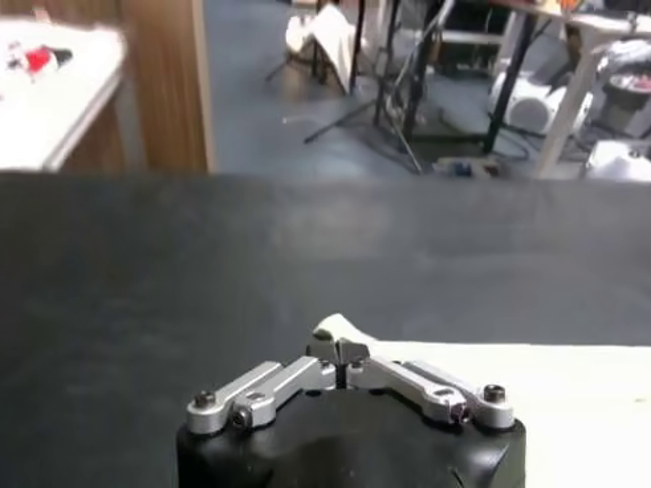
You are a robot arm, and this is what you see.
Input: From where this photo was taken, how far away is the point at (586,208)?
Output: Maybe 41cm.
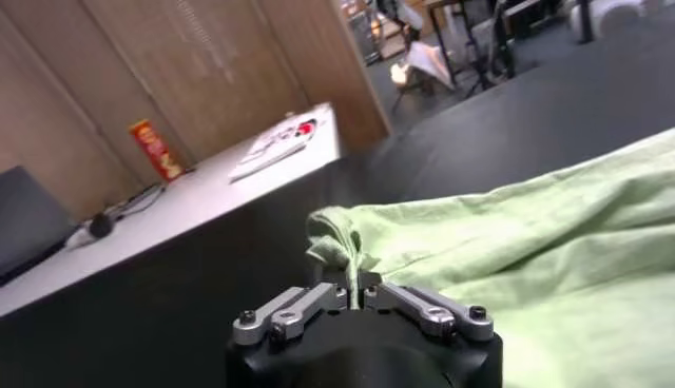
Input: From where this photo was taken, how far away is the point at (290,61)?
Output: Maybe 128cm.
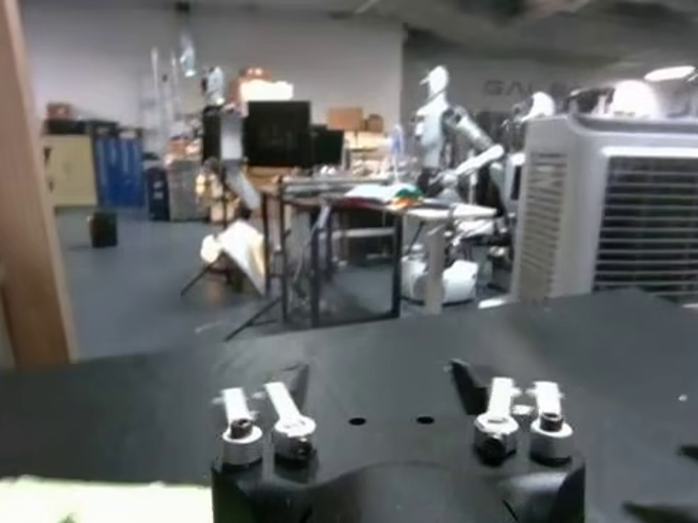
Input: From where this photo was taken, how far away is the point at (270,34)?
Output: Maybe 719cm.
